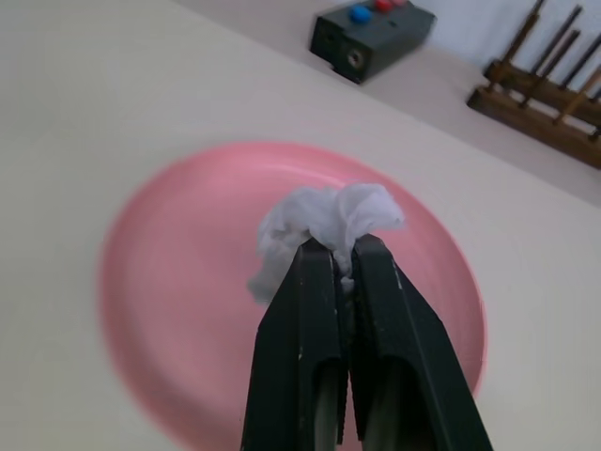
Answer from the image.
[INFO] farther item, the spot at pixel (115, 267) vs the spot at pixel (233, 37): spot at pixel (233, 37)
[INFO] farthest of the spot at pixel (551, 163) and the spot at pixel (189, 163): spot at pixel (551, 163)
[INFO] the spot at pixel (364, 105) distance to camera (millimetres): 377
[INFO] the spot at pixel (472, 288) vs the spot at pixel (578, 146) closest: spot at pixel (472, 288)
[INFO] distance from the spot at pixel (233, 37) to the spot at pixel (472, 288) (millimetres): 368
